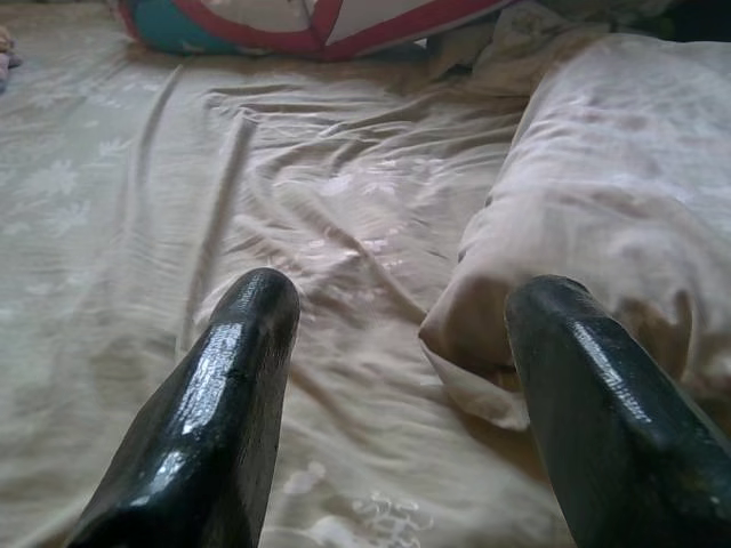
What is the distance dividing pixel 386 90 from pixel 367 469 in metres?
0.678

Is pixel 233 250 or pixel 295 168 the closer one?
pixel 233 250

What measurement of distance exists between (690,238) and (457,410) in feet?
0.666

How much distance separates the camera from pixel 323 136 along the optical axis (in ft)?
2.305

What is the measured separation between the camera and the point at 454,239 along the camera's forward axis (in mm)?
513

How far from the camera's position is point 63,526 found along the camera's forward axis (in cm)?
29.5

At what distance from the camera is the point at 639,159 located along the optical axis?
1.330 feet

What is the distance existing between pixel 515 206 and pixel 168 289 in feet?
1.101

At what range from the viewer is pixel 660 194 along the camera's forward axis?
346 millimetres

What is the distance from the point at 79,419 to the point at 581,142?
499 millimetres

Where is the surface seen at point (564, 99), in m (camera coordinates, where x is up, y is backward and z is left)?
(0.206, -0.542, -0.234)

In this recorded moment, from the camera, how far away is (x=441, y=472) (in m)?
0.317

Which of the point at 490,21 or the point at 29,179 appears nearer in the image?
the point at 29,179

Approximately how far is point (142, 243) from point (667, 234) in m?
0.503

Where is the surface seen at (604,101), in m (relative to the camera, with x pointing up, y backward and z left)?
(0.192, -0.508, -0.265)

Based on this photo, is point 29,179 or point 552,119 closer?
point 552,119

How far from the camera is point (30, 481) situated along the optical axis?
0.320 m

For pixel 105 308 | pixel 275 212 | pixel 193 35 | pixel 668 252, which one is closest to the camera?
pixel 668 252

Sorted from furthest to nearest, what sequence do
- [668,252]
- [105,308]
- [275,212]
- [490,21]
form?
[490,21] → [275,212] → [105,308] → [668,252]

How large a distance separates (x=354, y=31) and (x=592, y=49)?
0.413m

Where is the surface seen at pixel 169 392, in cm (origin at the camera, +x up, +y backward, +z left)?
(-1.6, -6.1, 2.6)

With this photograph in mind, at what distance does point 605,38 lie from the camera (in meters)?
0.651

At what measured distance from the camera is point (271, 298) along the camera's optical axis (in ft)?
0.292
